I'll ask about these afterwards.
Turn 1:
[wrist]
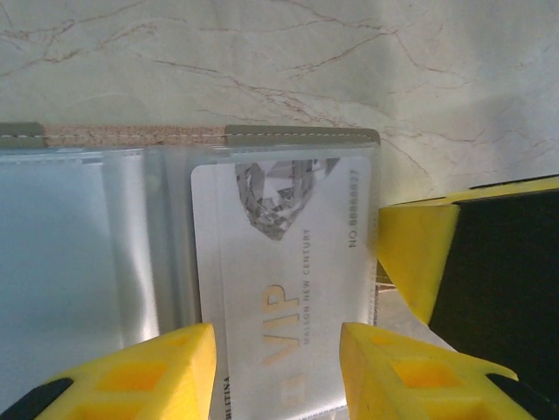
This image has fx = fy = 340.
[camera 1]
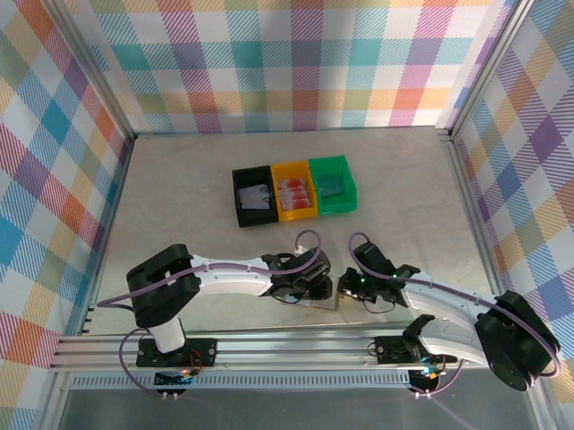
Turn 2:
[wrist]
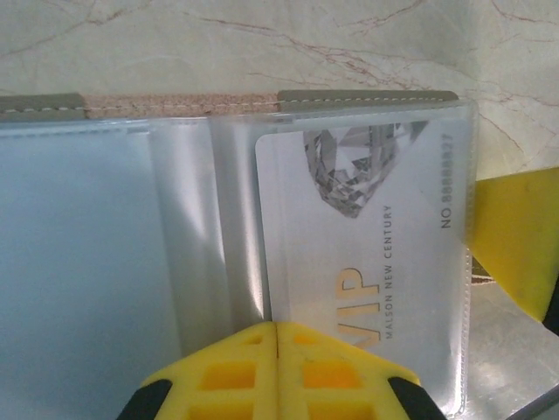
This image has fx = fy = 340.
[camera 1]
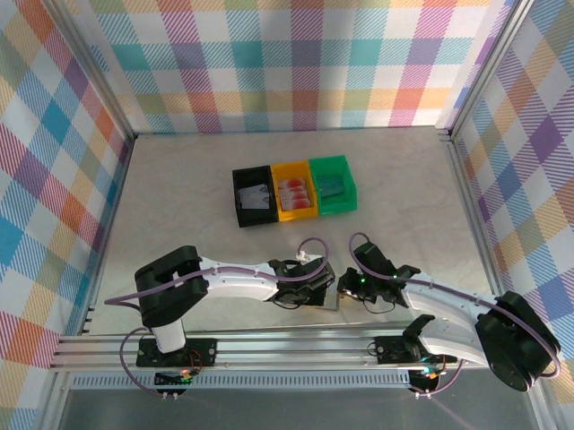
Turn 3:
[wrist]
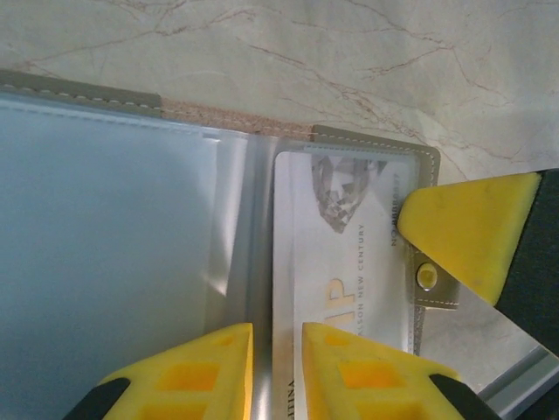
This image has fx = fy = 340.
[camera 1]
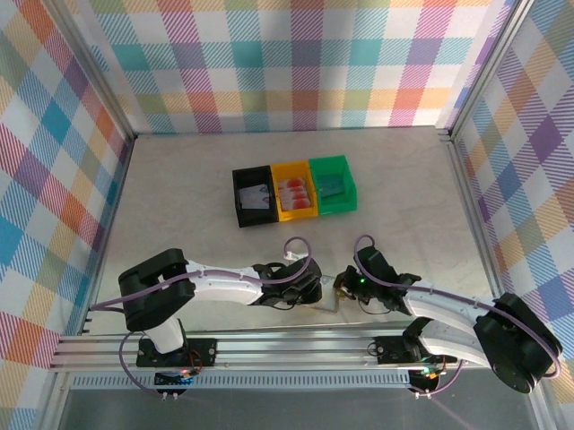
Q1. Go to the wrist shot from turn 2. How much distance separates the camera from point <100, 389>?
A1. Roughly 75 millimeters from the viewpoint.

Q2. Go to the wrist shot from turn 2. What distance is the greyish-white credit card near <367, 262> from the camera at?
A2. It's roughly 90 millimeters from the lens.

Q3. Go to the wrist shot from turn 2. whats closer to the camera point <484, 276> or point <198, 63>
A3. It's point <198, 63>.

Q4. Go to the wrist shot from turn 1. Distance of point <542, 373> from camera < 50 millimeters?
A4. no

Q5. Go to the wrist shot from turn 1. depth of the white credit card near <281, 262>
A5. Around 102 millimeters.

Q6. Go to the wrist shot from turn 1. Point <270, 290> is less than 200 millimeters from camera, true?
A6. yes

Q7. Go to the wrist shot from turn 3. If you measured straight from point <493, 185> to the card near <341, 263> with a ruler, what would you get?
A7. About 46 millimeters, straight-line.

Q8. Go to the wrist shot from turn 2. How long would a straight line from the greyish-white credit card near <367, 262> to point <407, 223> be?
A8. Approximately 15 millimeters.

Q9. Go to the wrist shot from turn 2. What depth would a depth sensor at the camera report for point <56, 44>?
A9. 70 millimeters or so.

